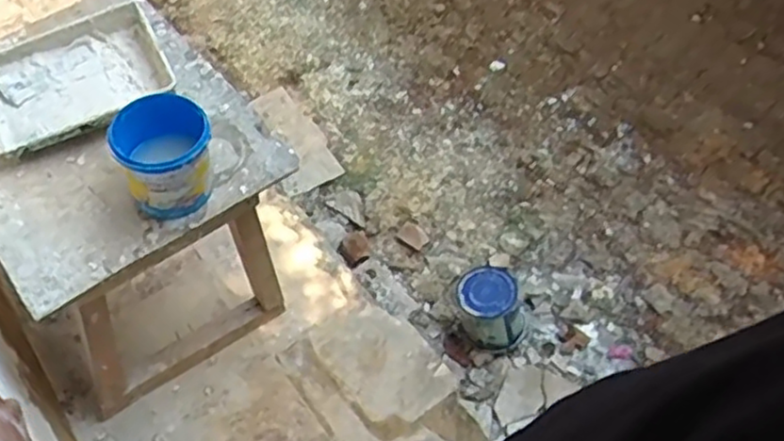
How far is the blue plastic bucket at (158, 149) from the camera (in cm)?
122.6
